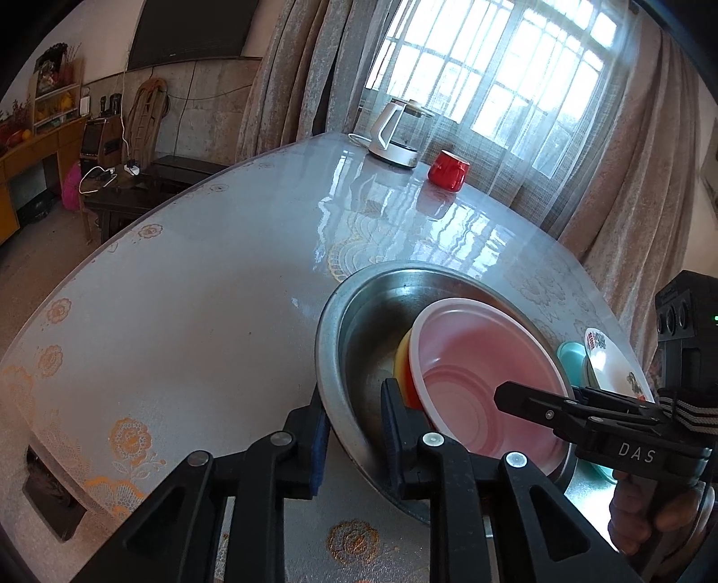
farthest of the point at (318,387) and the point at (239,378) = the point at (239,378)
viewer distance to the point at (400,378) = 12.6 cm
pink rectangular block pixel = pink rectangular block not visible
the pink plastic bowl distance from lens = 17.9 cm
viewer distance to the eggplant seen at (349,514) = no eggplant in this image
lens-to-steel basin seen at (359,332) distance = 16.1 cm
